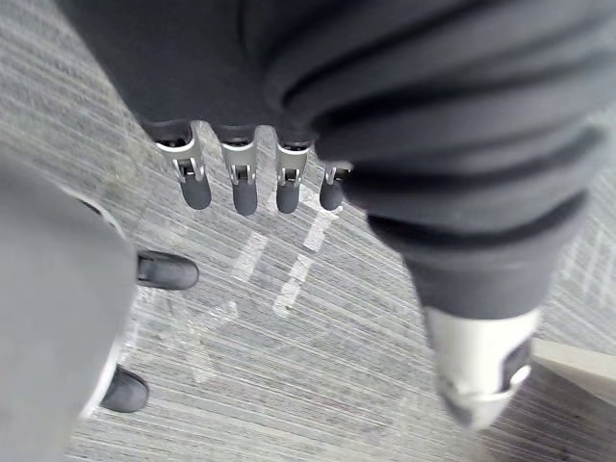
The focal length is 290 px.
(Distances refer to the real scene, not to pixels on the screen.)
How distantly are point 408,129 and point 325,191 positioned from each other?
0.392ft

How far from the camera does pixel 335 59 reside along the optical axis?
5.0 centimetres

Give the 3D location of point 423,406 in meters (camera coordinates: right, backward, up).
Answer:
(0.273, -0.750, -0.430)

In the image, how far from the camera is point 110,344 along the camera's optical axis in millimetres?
61

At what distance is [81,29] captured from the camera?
0.254ft

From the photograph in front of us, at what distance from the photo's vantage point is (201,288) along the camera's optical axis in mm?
565

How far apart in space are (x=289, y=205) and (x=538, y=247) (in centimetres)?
16.3

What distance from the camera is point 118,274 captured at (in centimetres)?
6.4

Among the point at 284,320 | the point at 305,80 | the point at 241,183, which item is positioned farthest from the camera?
the point at 284,320

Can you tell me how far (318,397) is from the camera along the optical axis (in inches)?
25.94

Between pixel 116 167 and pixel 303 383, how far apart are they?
56.3cm

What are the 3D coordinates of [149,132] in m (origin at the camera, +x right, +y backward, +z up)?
(-0.067, -0.117, 0.043)

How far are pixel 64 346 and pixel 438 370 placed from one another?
94mm

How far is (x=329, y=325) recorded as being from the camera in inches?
25.79

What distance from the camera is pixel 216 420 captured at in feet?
1.934

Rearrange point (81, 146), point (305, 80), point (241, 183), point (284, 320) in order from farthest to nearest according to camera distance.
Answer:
point (284, 320) > point (81, 146) > point (241, 183) > point (305, 80)

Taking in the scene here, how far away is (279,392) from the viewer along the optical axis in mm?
629

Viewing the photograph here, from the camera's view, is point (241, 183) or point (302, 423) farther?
point (302, 423)

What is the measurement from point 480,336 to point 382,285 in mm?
638

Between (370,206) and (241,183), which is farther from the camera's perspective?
(241,183)

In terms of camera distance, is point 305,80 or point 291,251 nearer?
point 305,80

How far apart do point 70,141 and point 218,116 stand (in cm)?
55.6

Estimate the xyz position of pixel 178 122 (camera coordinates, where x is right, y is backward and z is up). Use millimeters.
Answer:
(-51, -106, 42)
